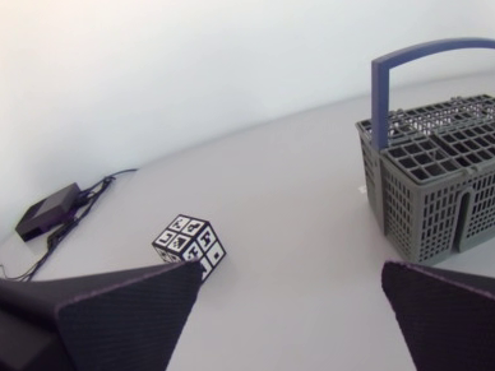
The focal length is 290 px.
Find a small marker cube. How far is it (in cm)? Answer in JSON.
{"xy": [189, 240], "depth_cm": 32.6}
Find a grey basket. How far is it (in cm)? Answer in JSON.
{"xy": [456, 179], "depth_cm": 21.5}
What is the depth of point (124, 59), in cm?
56.9
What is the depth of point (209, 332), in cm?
28.6
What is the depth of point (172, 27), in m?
0.559
